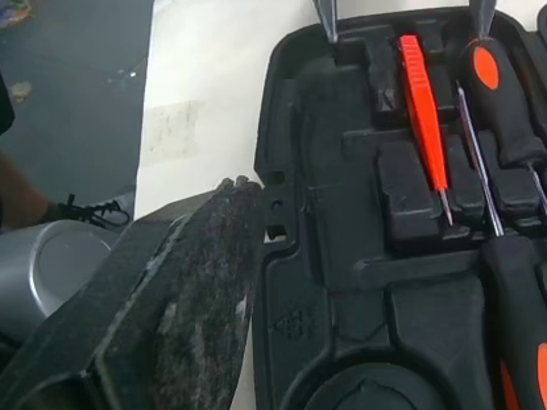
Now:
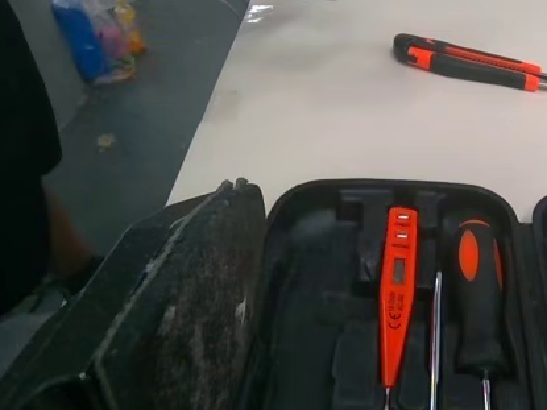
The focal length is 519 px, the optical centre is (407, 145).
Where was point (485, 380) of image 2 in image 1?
[532, 171]
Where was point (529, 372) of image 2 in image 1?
out of view
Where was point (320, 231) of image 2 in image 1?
[324, 77]
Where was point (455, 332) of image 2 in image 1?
[491, 138]
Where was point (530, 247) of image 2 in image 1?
[543, 51]
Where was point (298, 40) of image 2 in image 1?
out of view
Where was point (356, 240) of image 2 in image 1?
[364, 78]
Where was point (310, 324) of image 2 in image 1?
[342, 160]
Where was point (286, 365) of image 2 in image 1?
[330, 199]
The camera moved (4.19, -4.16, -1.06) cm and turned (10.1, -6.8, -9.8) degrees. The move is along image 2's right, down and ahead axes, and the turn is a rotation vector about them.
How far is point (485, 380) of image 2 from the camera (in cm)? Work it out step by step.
In image 1: (532, 171)
Lens distortion: small
Without the rotation = (532, 171) rotated by (-10.1, 6.8, 9.8) degrees = (589, 295)
Disparity in x = 589 − 485 = 104 px
Pixels from centre = 589 − 407 = 182 px
Depth = (focal length × move right − pixels from centre × move ahead) / disparity = (519 × 4.19 − 182 × (-1.06)) / 104 = (2174.61 − (-192.92)) / 104 = 2367.53 / 104 = 22.8 cm
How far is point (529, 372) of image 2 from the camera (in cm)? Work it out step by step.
In image 1: out of view, so can't triangulate
Estimated depth ≈ 22.7 cm
